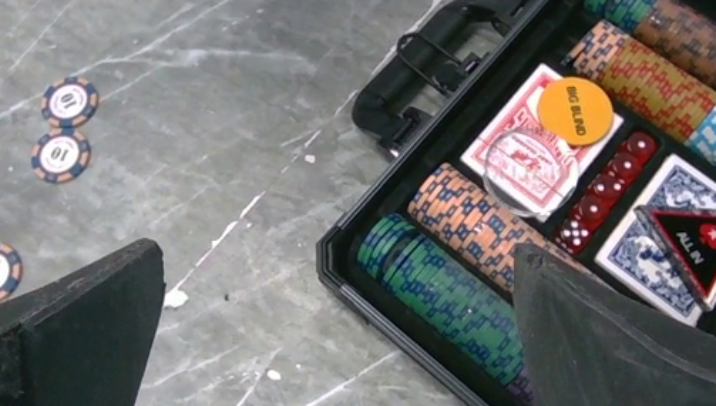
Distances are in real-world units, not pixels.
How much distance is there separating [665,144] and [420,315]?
0.20 metres

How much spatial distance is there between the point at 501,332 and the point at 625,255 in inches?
3.81

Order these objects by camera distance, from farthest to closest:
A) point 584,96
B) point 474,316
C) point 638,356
point 584,96 → point 474,316 → point 638,356

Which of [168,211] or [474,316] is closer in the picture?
[474,316]

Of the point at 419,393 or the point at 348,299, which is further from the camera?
the point at 419,393

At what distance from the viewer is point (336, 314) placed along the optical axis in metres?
0.39

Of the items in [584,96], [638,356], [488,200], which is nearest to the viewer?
[638,356]

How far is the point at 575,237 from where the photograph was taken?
0.38 metres

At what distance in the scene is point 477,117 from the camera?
1.267 ft

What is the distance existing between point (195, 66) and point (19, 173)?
143 millimetres

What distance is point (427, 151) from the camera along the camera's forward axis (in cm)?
37.8

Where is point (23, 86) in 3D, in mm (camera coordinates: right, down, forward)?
(-245, -86, 447)

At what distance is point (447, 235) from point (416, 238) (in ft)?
0.07

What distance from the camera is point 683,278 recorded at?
36.3 cm

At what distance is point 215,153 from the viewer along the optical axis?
42.7cm

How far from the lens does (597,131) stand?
1.280 feet

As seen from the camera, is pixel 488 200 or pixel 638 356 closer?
pixel 638 356

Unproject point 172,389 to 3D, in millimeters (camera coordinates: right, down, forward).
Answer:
(-112, 113, 379)

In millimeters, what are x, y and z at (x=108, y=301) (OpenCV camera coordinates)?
(-47, 19, 118)

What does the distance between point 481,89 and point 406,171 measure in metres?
0.07

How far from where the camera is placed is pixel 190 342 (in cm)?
38.7

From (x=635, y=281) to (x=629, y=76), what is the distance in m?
0.13

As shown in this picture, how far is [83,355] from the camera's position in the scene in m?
0.11
